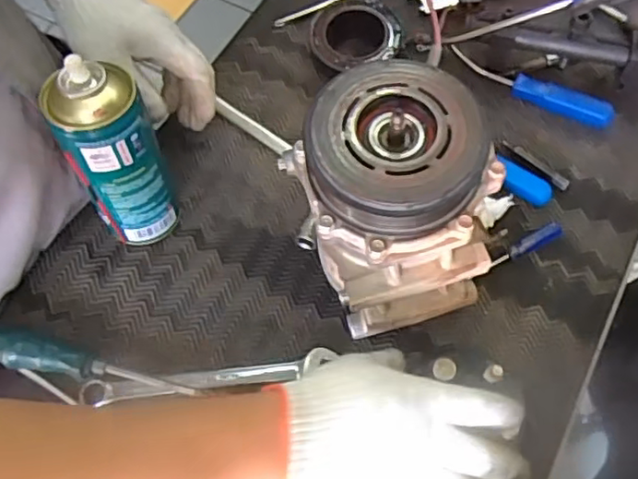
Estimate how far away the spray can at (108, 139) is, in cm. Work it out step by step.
Opposite edges: (68, 54), (161, 240)
Real size parallel to the image plane ~ 15.9 cm
Size in pixels = sqrt((161 - 68)**2 + (240 - 54)**2) = 208 px
Focal length ~ 620 px
Depth = focal length * real size / size in pixels = 620 * 15.9 / 208 = 47.4 cm
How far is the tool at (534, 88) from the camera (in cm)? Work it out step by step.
Opposite edges: (456, 55), (615, 113)
Real size parallel to the image plane ~ 17.2 cm
Size in pixels = sqrt((615 - 456)**2 + (113 - 55)**2) = 169 px
Depth = focal length * real size / size in pixels = 620 * 17.2 / 169 = 63.1 cm
